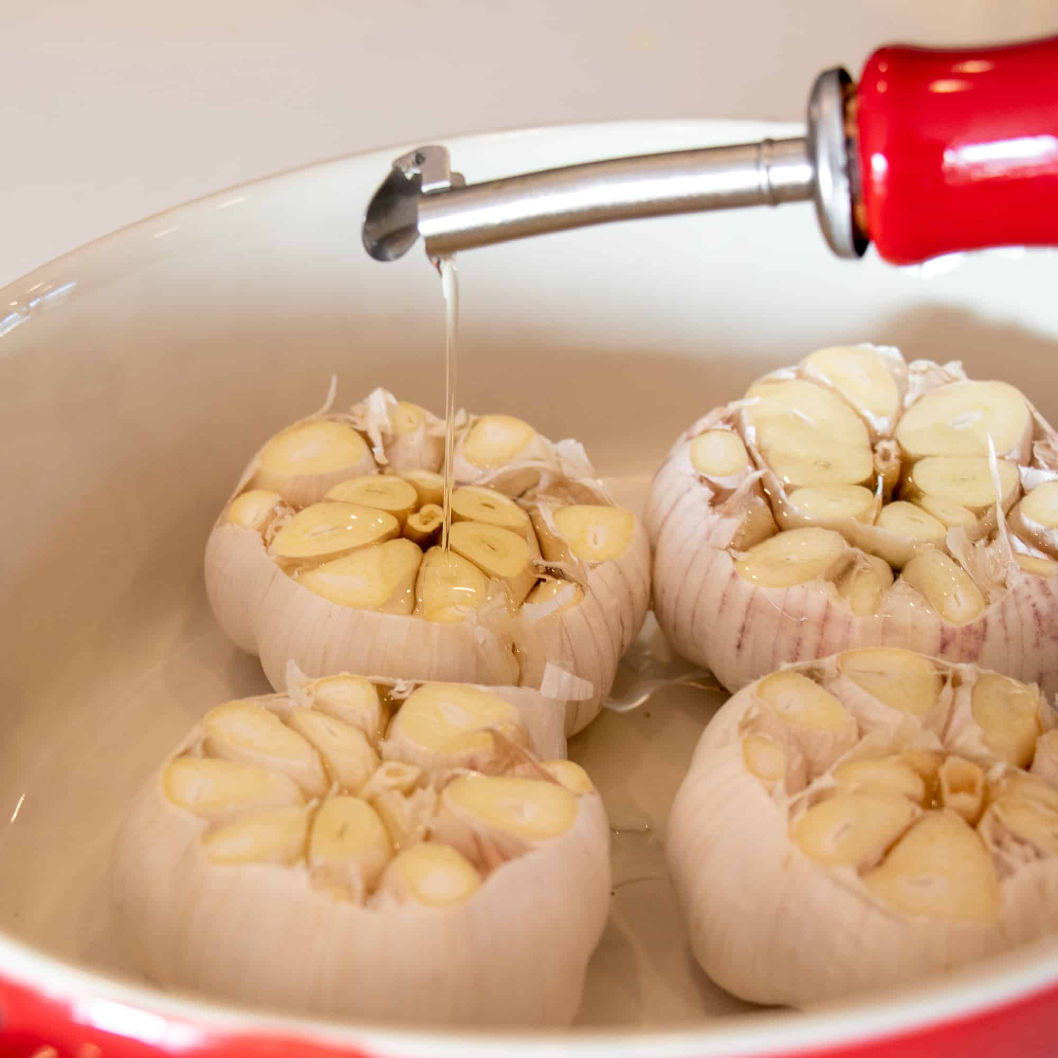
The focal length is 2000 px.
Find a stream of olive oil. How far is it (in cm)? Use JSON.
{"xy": [448, 380], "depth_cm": 31.2}
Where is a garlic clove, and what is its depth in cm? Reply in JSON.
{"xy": [226, 786], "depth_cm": 25.5}
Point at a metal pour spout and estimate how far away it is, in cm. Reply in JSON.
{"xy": [621, 188], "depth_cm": 23.1}
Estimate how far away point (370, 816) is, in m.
0.252
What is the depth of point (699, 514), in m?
0.311
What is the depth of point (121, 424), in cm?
33.3
